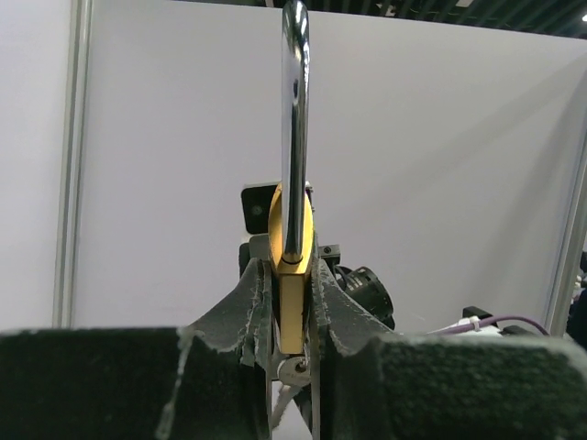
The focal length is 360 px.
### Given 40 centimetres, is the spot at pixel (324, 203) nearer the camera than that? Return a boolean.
false

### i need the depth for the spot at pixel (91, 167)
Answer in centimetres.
75.1 centimetres

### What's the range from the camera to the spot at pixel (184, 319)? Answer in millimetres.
774 millimetres

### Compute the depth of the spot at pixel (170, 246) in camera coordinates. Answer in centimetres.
75.8 centimetres

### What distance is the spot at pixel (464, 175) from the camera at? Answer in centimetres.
69.8 centimetres

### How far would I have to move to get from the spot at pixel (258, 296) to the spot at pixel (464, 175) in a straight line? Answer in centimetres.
69.8 centimetres

